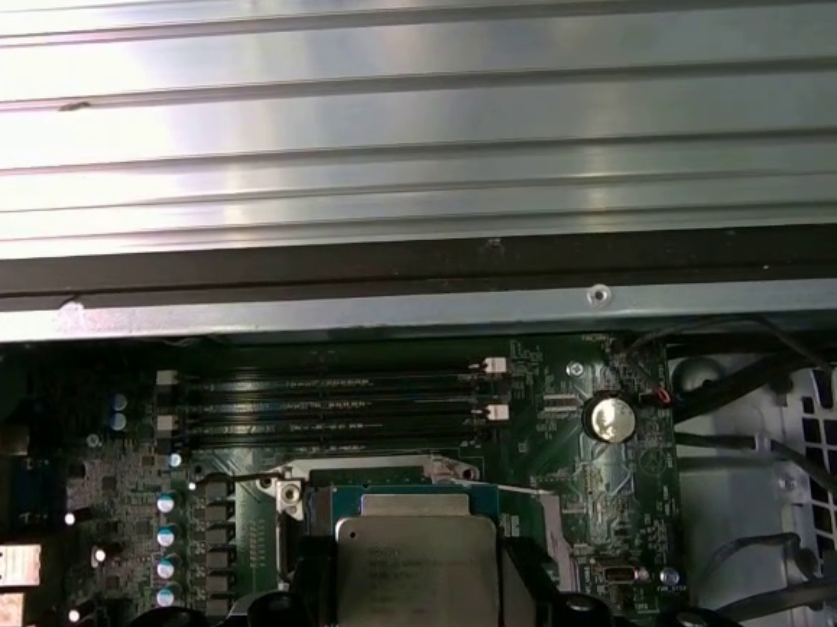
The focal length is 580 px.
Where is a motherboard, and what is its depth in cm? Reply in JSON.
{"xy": [205, 454], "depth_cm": 26.8}
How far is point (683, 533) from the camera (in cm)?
25.8
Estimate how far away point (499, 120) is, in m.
0.297
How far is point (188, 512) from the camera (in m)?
0.265
